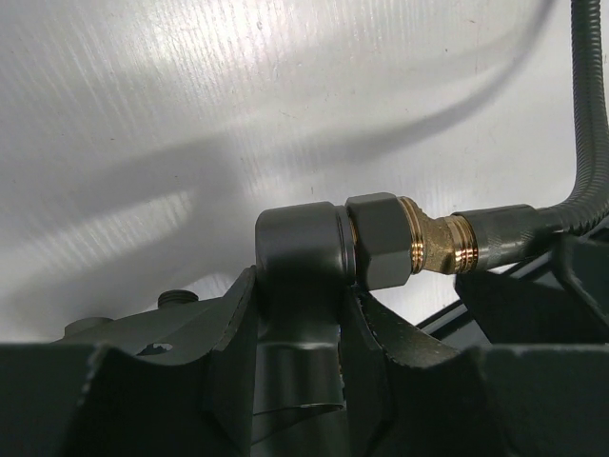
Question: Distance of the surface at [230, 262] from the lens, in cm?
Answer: 21.4 centimeters

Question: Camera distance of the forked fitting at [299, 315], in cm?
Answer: 12.4 centimeters

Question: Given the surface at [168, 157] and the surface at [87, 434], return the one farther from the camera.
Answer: The surface at [168, 157]

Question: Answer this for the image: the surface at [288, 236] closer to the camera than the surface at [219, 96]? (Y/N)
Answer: Y

